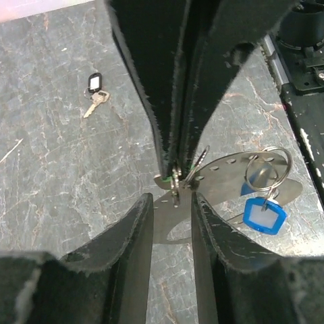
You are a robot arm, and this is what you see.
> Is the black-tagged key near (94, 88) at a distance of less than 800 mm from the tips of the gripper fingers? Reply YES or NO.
YES
